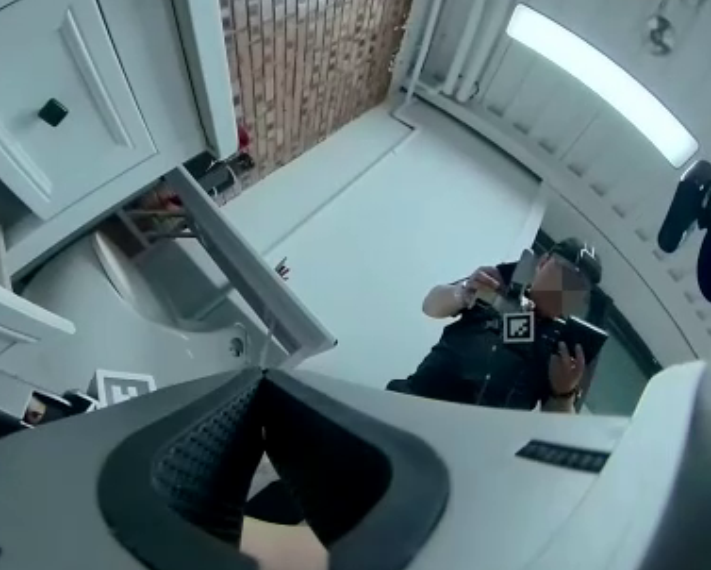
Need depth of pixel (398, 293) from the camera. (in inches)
50 in or so.
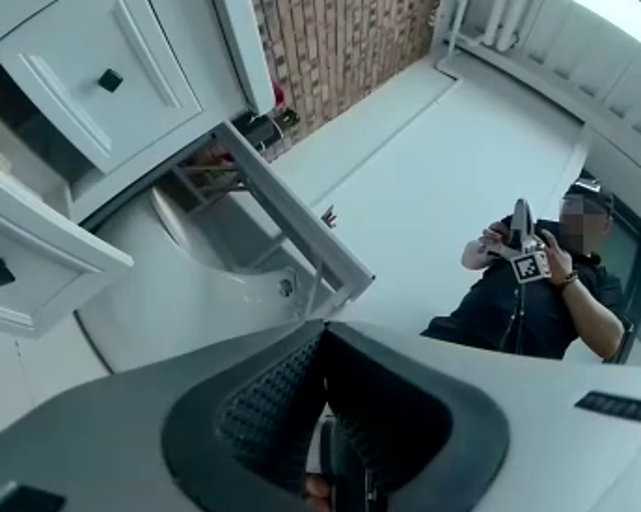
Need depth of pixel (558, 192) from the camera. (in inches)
46 in or so.
